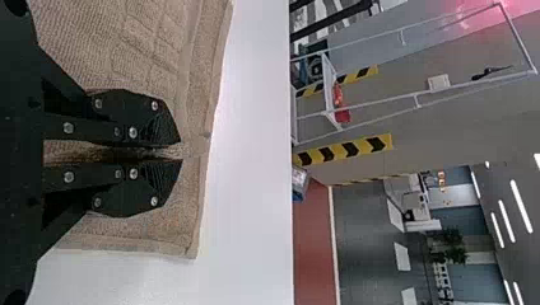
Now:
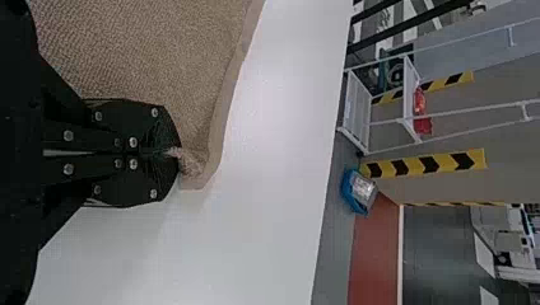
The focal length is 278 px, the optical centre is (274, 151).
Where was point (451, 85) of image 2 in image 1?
[361, 78]
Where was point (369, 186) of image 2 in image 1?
[302, 174]
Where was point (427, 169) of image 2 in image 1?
[349, 153]
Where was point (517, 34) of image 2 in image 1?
[407, 35]
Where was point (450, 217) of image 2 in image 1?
[368, 189]
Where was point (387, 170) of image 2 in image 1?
[316, 158]
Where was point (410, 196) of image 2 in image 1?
[337, 178]
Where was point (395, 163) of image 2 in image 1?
[322, 150]
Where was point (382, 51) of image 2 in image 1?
[301, 46]
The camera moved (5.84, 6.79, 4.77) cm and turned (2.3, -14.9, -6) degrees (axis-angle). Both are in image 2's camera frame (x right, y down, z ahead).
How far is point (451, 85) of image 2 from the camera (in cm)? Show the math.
Match in image 1: (361, 78)
Lens distortion: small
With the camera's turn undone = (361, 78) rotated by (-2.3, 14.9, 6) degrees = (456, 96)
Shift in y = 96 - 85 = 11 px
Pixels from centre = 96 - 151 = -55 px
Depth = (focal length * move down - pixels from centre * move ahead) / shift = (278 * 6.79 - (-55) * 4.77) / 11 = (1887.62 - (-262.35)) / 11 = 2149.97 / 11 = 195.5 cm
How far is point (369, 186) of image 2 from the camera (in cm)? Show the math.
Match in image 1: (302, 174)
Lens distortion: small
With the camera's turn undone = (302, 174) rotated by (-2.3, 14.9, 6) degrees = (376, 194)
Shift in y = 194 - 186 = 8 px, too small to triangulate
Depth ~ 194.2 cm
